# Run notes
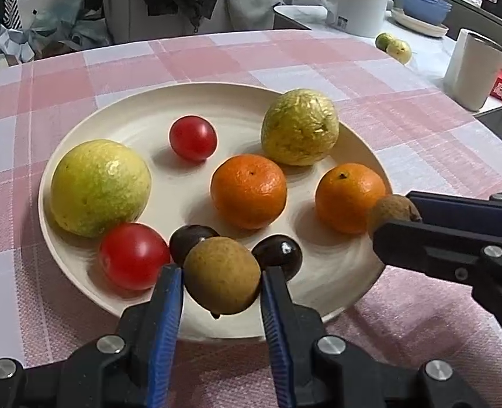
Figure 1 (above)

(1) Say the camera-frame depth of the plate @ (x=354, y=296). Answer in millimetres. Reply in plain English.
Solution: Relative to the camera, the plate @ (x=354, y=296) sits at a depth of 147 mm.
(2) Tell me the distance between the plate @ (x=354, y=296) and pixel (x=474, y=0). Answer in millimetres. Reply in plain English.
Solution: The plate @ (x=354, y=296) and pixel (x=474, y=0) sit about 1458 mm from each other.
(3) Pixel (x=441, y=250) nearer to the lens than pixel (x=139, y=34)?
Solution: yep
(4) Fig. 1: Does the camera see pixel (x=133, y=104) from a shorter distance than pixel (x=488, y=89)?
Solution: yep
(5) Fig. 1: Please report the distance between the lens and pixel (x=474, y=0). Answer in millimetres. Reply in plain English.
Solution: Pixel (x=474, y=0) is at a depth of 1026 mm.
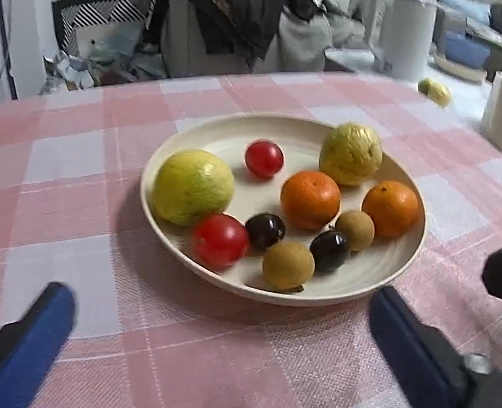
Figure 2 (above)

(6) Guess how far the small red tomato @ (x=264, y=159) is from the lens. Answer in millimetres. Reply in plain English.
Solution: The z-distance from the camera to the small red tomato @ (x=264, y=159) is 267 mm.
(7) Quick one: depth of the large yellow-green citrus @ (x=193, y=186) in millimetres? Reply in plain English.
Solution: In this image, the depth of the large yellow-green citrus @ (x=193, y=186) is roughly 203 mm.
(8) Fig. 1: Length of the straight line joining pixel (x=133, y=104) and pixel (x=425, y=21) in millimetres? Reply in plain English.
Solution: Pixel (x=133, y=104) and pixel (x=425, y=21) are 1028 mm apart.
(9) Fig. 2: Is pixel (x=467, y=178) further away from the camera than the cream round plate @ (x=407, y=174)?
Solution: yep
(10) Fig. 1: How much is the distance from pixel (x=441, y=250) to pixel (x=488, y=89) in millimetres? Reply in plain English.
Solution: The segment joining pixel (x=441, y=250) and pixel (x=488, y=89) has a length of 606 mm.
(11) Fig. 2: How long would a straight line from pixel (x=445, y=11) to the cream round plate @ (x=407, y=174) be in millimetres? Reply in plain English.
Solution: The direct distance between pixel (x=445, y=11) and the cream round plate @ (x=407, y=174) works out to 1596 mm.
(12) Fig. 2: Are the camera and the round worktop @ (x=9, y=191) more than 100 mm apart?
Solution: yep
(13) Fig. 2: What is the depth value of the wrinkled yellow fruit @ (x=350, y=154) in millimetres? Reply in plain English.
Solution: The wrinkled yellow fruit @ (x=350, y=154) appears at a camera distance of 255 mm.
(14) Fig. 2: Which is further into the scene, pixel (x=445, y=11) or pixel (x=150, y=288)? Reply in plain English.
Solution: Of pixel (x=445, y=11) and pixel (x=150, y=288), the more remote from the camera is pixel (x=445, y=11).
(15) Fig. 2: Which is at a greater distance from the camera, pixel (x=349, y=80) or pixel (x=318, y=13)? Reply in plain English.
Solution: Of the pair pixel (x=349, y=80) and pixel (x=318, y=13), the one farther out is pixel (x=318, y=13).
